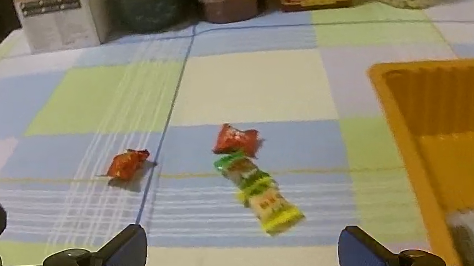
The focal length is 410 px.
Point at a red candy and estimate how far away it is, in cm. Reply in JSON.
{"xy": [232, 139], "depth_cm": 36.3}
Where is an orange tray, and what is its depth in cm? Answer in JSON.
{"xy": [473, 127], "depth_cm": 33.8}
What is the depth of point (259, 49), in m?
0.516
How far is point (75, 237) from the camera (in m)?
0.313
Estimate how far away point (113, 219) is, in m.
0.324
